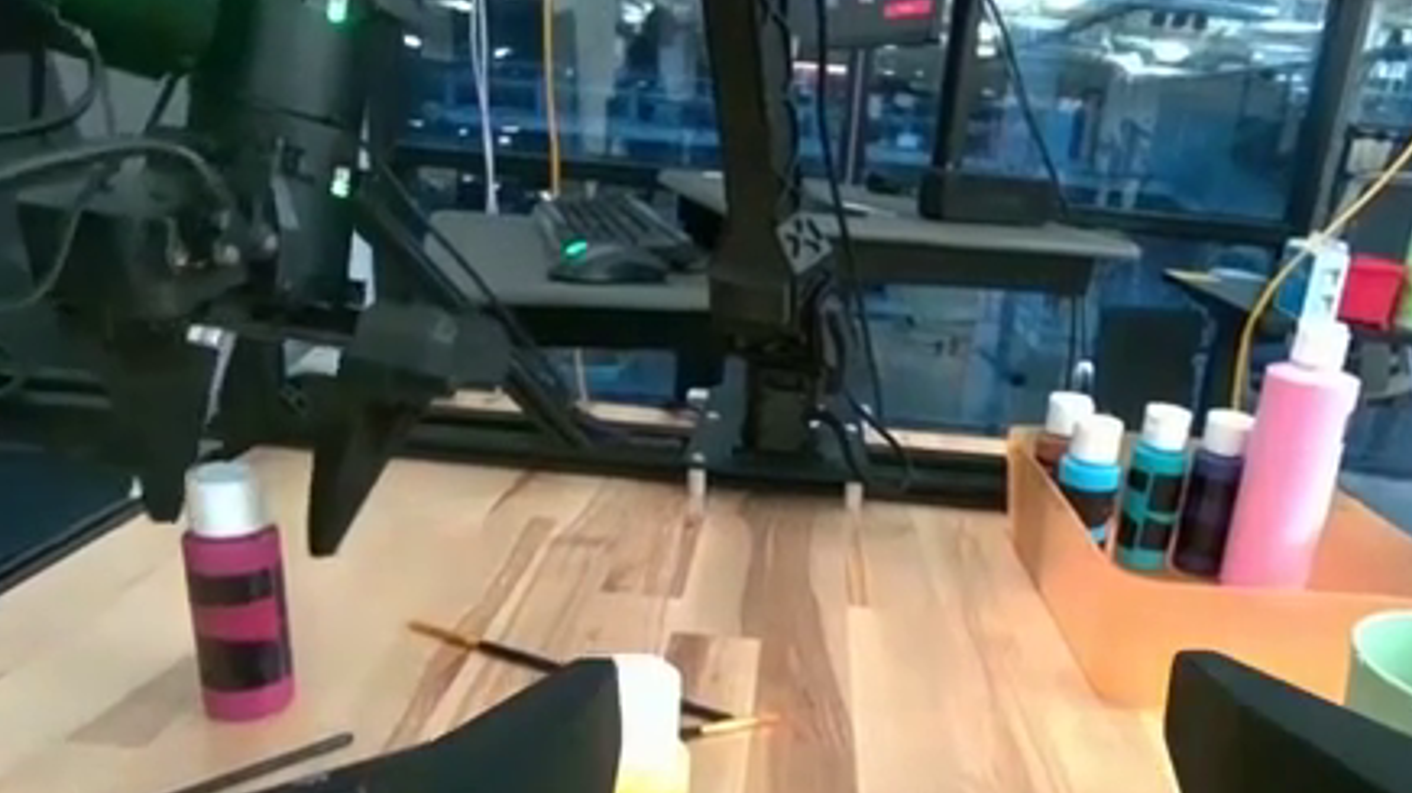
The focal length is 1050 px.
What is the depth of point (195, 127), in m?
0.354
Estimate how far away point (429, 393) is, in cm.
37.5
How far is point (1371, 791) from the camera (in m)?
0.074
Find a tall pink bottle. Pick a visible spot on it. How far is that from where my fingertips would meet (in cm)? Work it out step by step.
Where the fingertips would meet: pixel (914, 688), depth ≈ 10.9 cm
Tall pink bottle: pixel (1306, 386), depth ≈ 57.3 cm
Forward = object depth − fingertip depth = 57.3 − 10.9 = 46.4 cm
Right of the fingertips ≈ 26.0 cm
Down from the fingertips ≈ -8.6 cm
Total distance = √(forward² + right² + down²) = √(46.4² + 26.0² + (-8.6)²) = 53.9 cm
